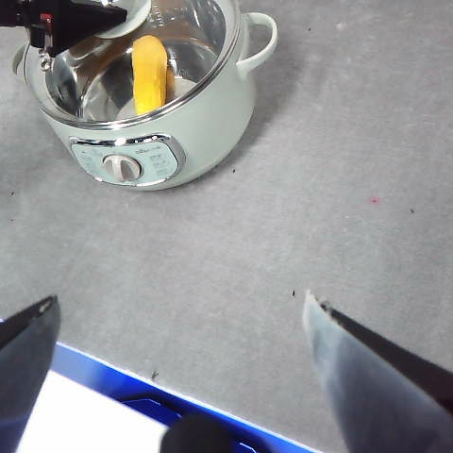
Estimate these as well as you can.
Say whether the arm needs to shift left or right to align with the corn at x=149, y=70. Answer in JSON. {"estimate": "left"}
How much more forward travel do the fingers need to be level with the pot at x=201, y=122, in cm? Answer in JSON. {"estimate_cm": 32.9}
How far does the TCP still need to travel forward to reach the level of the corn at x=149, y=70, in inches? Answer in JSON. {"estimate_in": 16.6}
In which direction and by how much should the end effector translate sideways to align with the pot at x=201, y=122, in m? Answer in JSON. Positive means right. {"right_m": 0.012}
